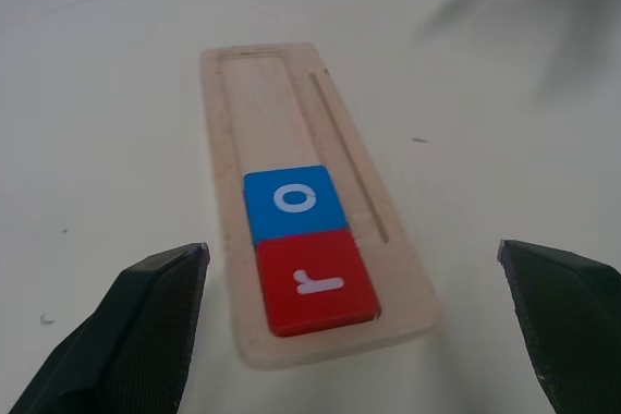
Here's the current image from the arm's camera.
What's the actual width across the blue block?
2.9 cm
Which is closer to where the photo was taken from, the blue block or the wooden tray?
the blue block
